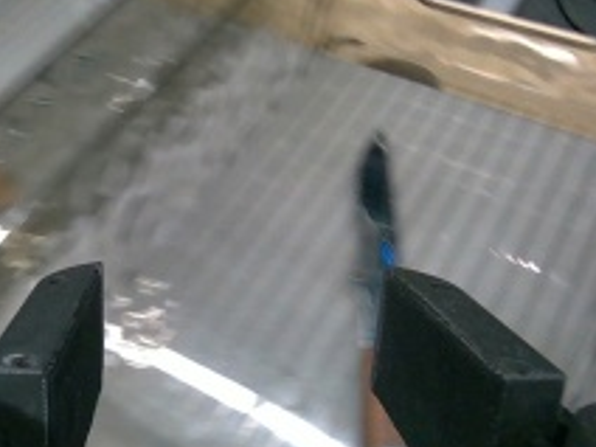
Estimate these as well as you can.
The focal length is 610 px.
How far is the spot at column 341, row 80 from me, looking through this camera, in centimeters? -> ~31 centimeters
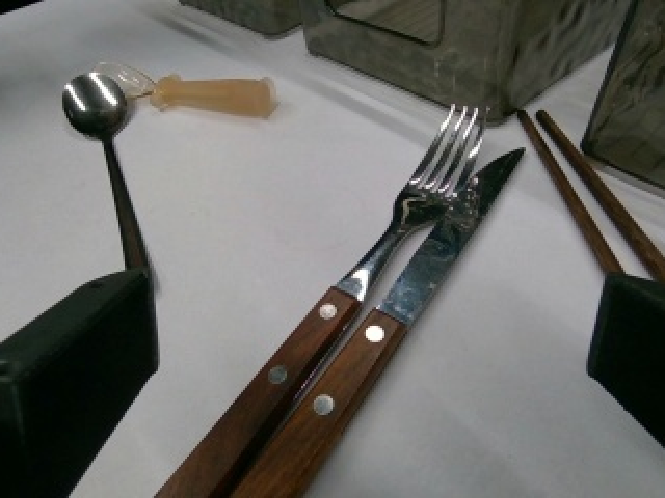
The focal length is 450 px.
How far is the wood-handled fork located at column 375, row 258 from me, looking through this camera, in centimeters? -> ~17 centimeters
